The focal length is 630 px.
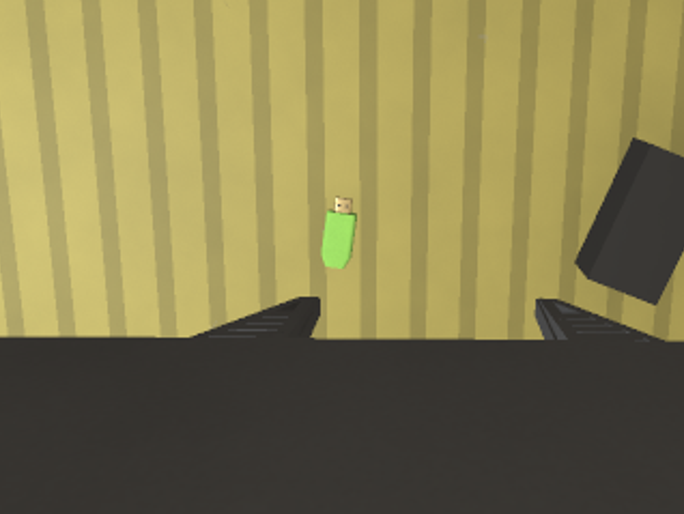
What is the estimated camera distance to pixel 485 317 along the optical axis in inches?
12.55

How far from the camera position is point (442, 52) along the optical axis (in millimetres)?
281

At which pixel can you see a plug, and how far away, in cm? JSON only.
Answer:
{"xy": [338, 235], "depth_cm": 30.8}

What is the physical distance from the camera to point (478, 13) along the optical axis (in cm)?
27.4

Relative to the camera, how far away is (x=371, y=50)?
285mm

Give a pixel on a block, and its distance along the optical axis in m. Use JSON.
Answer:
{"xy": [646, 220], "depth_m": 0.270}

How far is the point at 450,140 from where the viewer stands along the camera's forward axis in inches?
11.55

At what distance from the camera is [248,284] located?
32.8 centimetres
